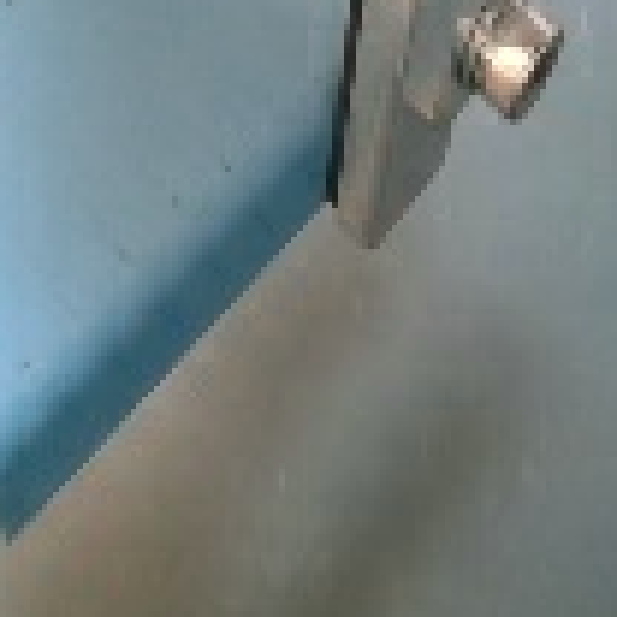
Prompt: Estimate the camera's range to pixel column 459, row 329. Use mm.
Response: It's roughly 248 millimetres from the lens.

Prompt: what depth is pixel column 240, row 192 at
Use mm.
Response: Close to 128 millimetres.

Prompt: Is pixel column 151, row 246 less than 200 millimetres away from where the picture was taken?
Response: yes

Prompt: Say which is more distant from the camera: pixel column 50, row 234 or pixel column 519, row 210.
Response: Looks like pixel column 519, row 210.

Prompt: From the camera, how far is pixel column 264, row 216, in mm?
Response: Close to 132 millimetres.

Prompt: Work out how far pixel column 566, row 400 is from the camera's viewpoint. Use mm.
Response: 242 millimetres.

